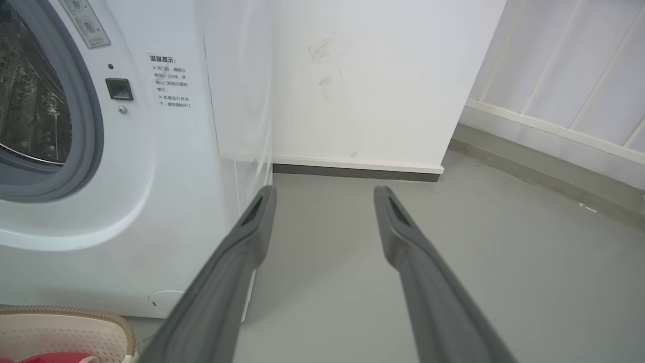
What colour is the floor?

The floor is grey.

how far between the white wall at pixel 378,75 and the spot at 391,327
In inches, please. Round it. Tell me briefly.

~29 inches

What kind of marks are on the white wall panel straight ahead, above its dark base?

Faint smudges or scuffs

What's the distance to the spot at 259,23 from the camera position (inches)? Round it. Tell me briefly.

Roughly 19 inches from the viewpoint.

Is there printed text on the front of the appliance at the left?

Yes, there is

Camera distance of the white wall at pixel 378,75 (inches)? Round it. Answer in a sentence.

It's about 33 inches away.

